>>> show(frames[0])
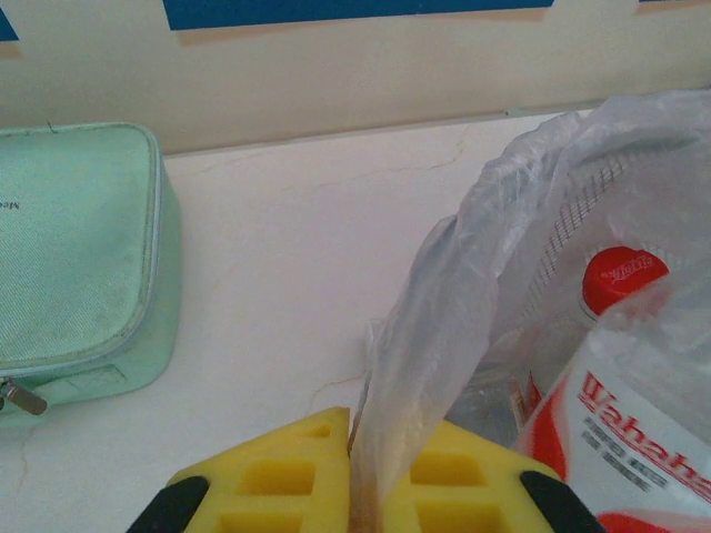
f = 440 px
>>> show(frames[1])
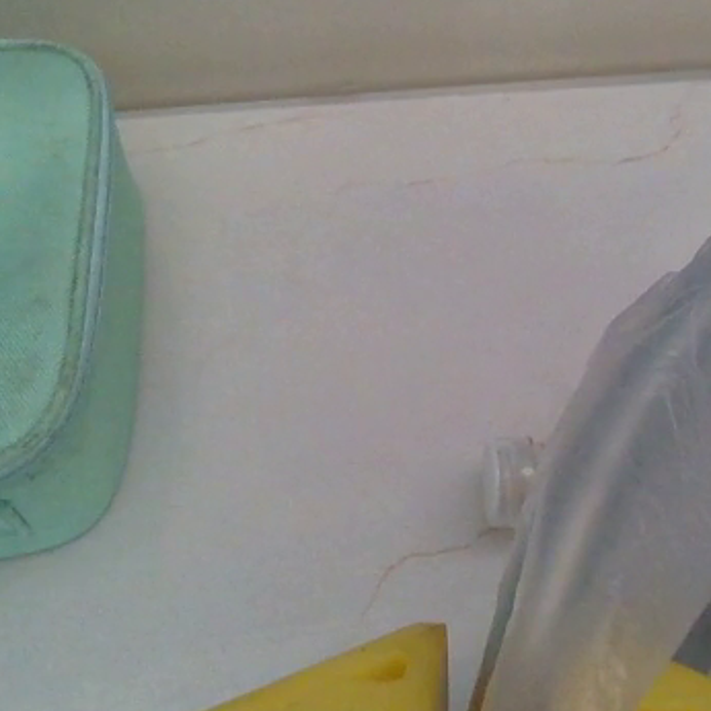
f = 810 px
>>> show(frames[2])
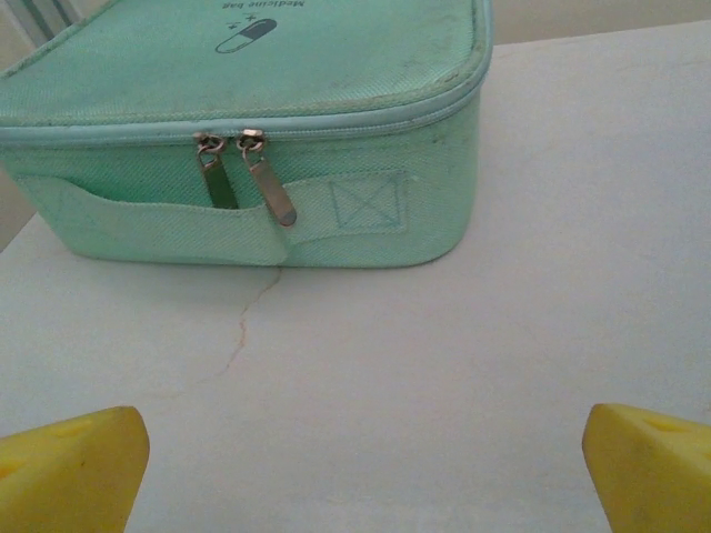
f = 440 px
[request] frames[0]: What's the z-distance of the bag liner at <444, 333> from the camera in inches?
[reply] 3.1 in
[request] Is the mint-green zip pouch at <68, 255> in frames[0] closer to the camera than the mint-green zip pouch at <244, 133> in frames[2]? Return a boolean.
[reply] False
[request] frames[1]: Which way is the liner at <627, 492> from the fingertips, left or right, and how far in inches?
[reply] 0.5 in right
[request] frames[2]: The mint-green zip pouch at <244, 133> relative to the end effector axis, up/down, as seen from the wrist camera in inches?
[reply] 1.8 in up
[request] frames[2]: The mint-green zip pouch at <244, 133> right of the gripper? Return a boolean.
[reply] False
